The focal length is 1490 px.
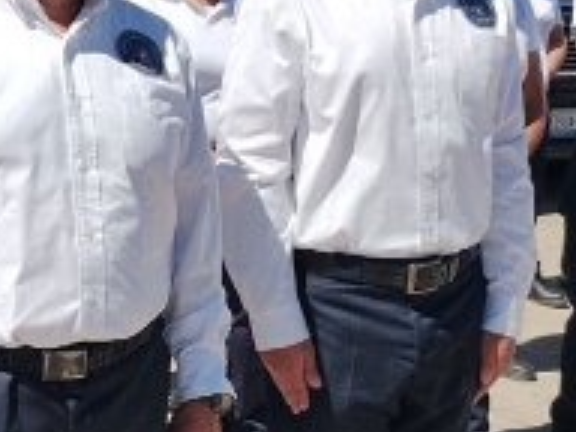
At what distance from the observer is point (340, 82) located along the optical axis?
3.31 m

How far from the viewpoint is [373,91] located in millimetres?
3314

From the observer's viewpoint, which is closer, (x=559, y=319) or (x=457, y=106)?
(x=457, y=106)

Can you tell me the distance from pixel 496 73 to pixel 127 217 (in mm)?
1132

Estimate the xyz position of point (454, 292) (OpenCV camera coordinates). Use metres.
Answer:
(0.38, 0.17, 3.47)

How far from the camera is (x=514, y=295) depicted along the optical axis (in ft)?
11.7

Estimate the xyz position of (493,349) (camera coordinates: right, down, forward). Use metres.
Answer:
(0.48, 0.31, 3.58)

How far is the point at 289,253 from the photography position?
3419 millimetres

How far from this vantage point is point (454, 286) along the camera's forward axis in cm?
347

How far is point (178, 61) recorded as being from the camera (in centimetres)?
288

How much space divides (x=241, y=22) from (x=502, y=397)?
3.50 m

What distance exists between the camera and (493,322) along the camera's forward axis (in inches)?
140

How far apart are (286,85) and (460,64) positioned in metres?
0.39

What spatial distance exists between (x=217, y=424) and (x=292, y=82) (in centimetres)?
80

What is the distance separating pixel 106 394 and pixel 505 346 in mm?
1203

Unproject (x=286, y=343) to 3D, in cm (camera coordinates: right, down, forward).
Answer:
(-1, 28, 328)

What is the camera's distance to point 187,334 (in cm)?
296

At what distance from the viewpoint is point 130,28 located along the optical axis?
2.79m

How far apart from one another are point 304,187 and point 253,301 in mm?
295
